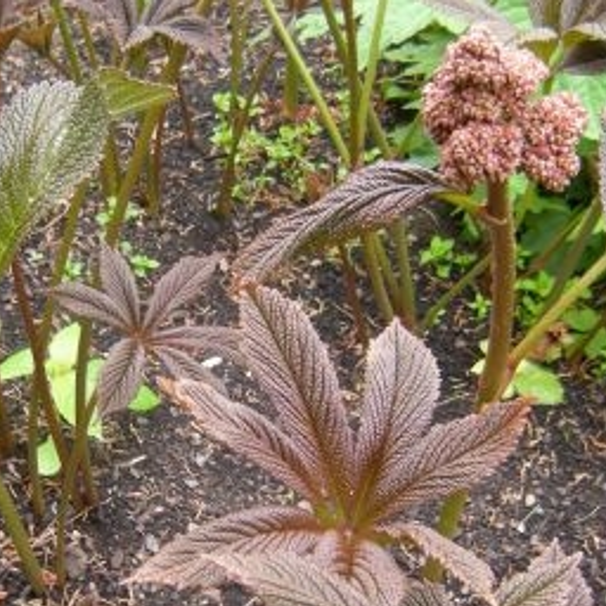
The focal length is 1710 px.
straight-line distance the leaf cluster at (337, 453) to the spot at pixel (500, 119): 1.0 feet
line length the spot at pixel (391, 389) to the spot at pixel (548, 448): 3.4 feet
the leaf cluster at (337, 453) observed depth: 4.5 feet
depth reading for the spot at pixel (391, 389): 4.5 feet
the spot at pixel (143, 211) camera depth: 8.6 feet
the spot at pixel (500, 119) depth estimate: 4.0 feet
